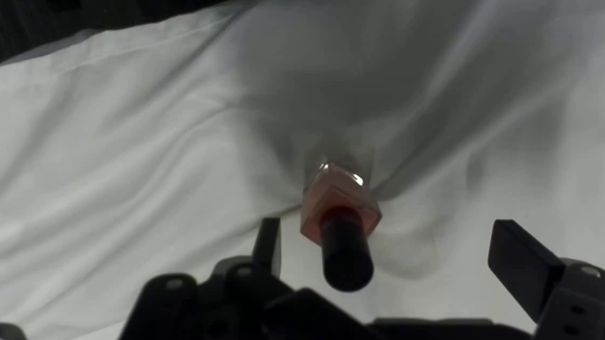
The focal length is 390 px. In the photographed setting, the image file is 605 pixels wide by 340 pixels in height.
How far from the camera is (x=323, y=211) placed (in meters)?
0.169

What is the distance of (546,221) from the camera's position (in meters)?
0.204

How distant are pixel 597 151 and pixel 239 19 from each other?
182mm

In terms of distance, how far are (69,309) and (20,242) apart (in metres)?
0.051

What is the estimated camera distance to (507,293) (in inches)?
8.75

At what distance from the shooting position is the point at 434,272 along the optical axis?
0.220 meters

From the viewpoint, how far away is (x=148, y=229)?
0.725ft

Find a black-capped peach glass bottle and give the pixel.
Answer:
[341,226]

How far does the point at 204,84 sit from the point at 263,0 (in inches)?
1.87

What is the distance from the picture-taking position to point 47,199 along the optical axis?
0.217 metres

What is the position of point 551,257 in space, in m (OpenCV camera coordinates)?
(0.080, 0.028, 0.124)

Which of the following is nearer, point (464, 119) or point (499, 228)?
point (499, 228)

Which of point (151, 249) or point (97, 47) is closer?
point (97, 47)

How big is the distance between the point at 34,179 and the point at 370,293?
0.641ft

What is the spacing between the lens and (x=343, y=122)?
0.192m

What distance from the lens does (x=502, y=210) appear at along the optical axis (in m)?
0.203

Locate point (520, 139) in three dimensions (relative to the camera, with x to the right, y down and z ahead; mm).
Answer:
(106, -15, 189)

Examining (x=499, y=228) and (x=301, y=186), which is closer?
(x=499, y=228)
